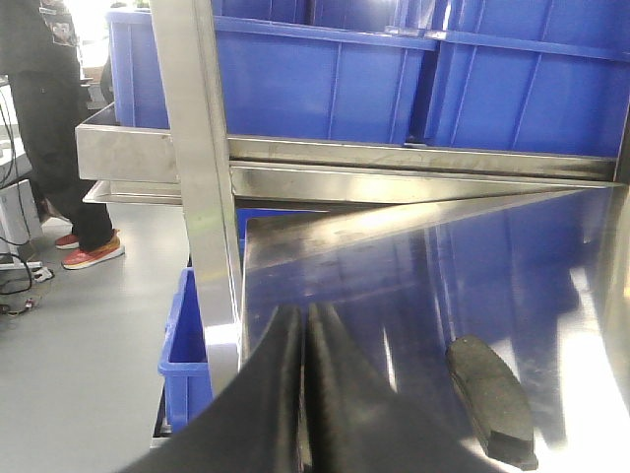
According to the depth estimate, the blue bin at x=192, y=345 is 95.2 cm from the camera.
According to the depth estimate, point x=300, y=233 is 58.5 cm from the camera.
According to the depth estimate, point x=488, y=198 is 65.7 cm from the camera.
